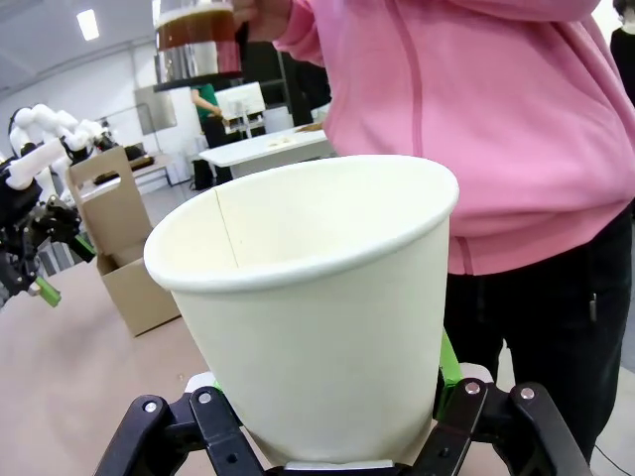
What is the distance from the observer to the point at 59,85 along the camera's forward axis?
4.46 m

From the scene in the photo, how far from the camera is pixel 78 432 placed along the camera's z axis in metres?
0.27

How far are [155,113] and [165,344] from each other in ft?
20.21

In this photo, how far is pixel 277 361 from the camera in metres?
0.07

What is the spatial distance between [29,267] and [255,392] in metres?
0.39

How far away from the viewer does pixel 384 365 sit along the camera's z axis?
0.08 metres

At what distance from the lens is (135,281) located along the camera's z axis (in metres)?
0.40

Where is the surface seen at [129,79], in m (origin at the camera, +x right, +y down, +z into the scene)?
(-3.159, -2.798, 5.063)

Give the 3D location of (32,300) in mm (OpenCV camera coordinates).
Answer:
(-592, 114, 578)

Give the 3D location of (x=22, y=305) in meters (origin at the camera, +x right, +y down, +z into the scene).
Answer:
(-0.618, 0.125, 0.568)

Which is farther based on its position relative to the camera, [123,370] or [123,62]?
[123,62]

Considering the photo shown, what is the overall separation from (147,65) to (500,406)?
6625 millimetres

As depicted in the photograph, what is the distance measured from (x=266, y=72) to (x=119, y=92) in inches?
103.04

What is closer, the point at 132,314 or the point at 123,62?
the point at 132,314

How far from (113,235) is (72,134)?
6.054 feet

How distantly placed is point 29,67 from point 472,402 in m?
6.29

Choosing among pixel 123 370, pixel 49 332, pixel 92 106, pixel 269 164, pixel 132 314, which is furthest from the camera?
pixel 92 106

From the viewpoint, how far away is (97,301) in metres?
0.53

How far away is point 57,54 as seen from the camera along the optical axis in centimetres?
376.6

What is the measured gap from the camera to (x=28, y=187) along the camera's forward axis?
0.32 metres

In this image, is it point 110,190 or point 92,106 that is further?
point 92,106

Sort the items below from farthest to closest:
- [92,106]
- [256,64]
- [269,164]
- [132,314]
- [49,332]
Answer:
[256,64]
[92,106]
[269,164]
[49,332]
[132,314]

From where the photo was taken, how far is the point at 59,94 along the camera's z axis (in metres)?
4.51
